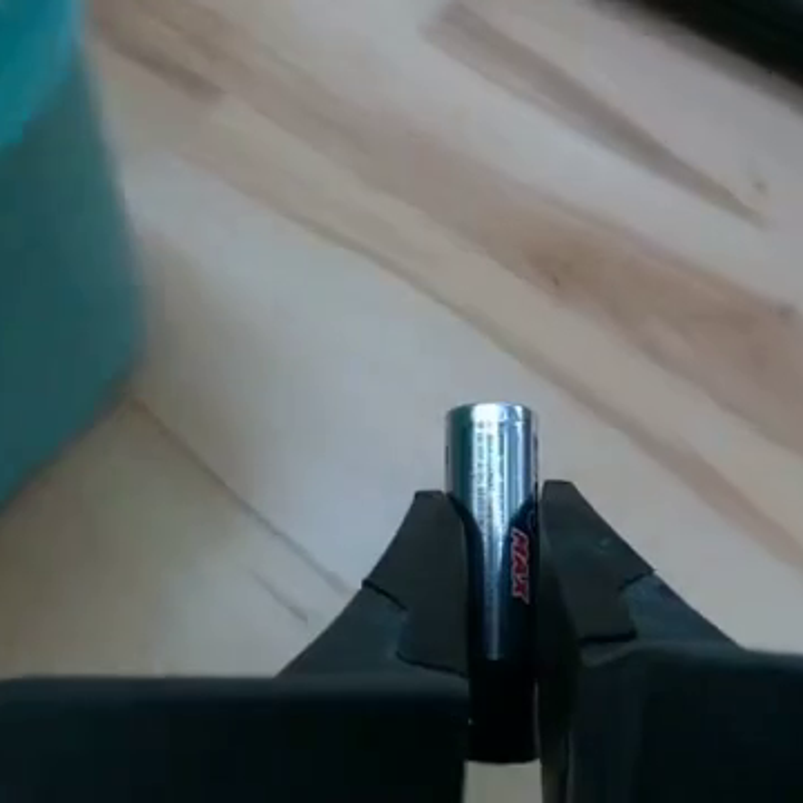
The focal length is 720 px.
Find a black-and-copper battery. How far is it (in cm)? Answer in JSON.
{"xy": [491, 427], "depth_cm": 9.8}
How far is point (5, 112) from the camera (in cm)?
8.6
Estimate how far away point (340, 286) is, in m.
0.162
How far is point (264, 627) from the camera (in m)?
0.133
